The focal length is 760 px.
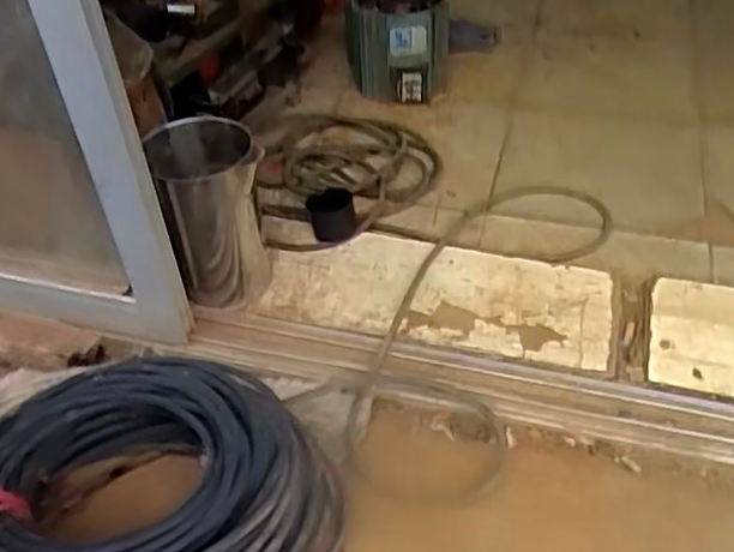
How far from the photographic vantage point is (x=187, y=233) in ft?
2.990

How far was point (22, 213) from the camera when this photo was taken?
0.867 metres

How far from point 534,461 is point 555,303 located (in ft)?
0.763

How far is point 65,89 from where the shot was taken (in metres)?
0.731

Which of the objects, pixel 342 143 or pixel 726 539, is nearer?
pixel 726 539

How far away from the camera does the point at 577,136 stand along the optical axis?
47.84 inches

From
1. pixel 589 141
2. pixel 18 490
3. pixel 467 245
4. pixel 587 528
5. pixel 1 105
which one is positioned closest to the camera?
pixel 18 490

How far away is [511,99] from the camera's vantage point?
1270mm

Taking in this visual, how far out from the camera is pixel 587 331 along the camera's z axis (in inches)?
35.23

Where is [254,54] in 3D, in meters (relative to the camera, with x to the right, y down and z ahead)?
(-0.184, -0.363, 1.247)

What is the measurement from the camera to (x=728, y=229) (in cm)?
104.6

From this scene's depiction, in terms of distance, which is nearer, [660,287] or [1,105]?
[1,105]

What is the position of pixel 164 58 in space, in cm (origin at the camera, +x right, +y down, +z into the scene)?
(-27.7, -29.9, 104.5)

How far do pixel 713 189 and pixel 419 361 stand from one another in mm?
535

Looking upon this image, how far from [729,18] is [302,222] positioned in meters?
0.874

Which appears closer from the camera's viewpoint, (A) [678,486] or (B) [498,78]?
(A) [678,486]

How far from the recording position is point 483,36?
1300 mm

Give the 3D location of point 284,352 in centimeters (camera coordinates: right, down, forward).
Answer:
(-9.6, 8.9, 88.8)

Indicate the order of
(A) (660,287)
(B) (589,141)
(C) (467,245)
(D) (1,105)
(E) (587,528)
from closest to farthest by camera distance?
(E) (587,528) < (D) (1,105) < (A) (660,287) < (C) (467,245) < (B) (589,141)

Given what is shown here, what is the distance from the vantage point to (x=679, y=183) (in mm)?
1069

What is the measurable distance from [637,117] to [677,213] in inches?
9.78

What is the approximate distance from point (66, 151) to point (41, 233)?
136 mm

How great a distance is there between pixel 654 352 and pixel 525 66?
0.595 m
